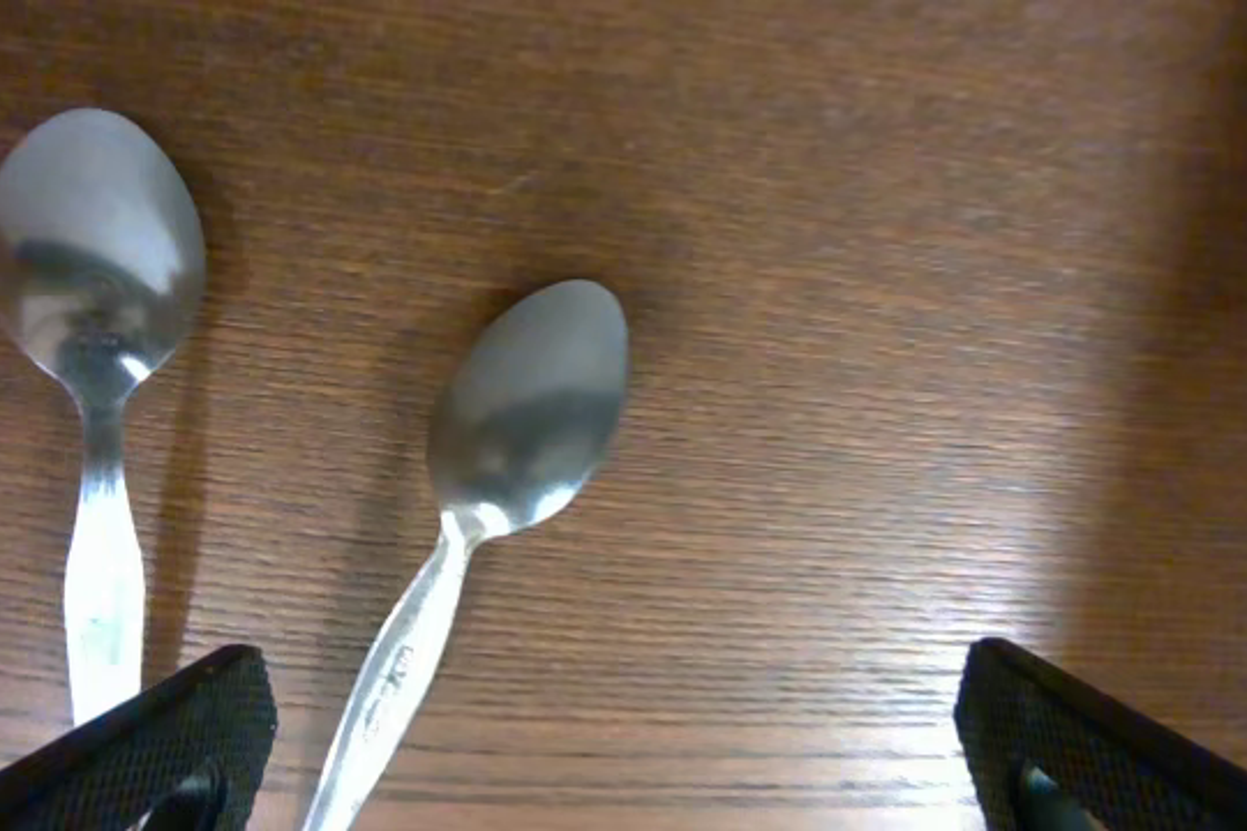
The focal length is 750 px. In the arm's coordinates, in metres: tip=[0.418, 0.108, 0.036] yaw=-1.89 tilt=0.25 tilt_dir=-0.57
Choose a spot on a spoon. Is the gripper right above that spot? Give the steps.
Spoon: pixel (93, 218)
Spot straight below the gripper: (600, 548)
Error right in the picture ≈ -0.075 m
Error up in the picture ≈ 0.057 m
Picture right, in the arm's axes = (cos(yaw), sin(yaw)) = (cos(-1.89), sin(-1.89)) = (-0.314, -0.949)
Picture up, in the arm's axes = (-sin(yaw), cos(yaw)) = (0.949, -0.314)
Move = error right × picture right + error up × picture up = -0.075 × (-0.314, -0.949) + 0.057 × (0.949, -0.314) = (0.078, 0.053) m
New position = tip + move = (0.418, 0.108) + (0.078, 0.053) = (0.496, 0.161) m
Distance to move = √(0.078² + 0.053²) = 0.094 m
Lined up (within 0.02 m)? 0.094 ≥ 0.02, so no
